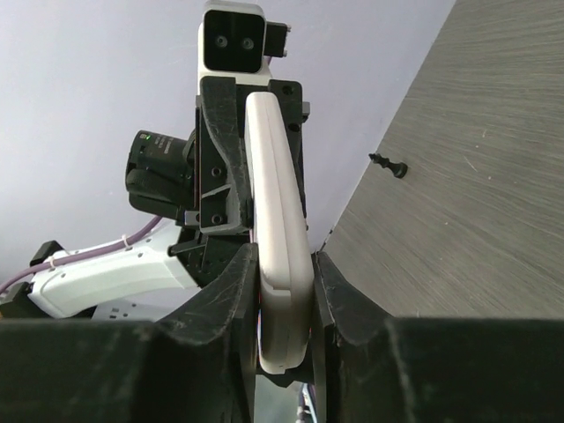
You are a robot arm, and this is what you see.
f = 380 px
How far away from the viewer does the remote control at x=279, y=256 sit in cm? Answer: It's about 11.8 centimeters away.
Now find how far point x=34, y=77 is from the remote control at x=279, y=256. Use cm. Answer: The distance is about 72.2 centimeters.
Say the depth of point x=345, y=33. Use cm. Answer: Around 71.0 centimeters.
